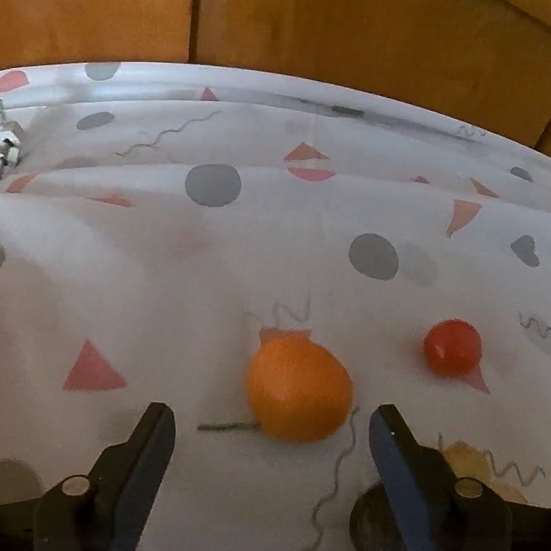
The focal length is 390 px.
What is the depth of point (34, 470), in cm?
11.5
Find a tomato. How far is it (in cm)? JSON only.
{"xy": [453, 347], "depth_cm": 16.7}
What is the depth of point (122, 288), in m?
0.168
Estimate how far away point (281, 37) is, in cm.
27.7
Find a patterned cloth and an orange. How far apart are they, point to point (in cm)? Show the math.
Patterned cloth: at (181, 213), depth ≈ 20.1 cm
Orange: at (300, 392), depth ≈ 12.7 cm
Gap in the image plane ≈ 9.8 cm
Depth gap = 20.1 - 12.7 = 7.4 cm
Straight-line distance = √(gap in the image plane² + depth gap²) = √(9.8² + 7.4²) = 12.3 cm
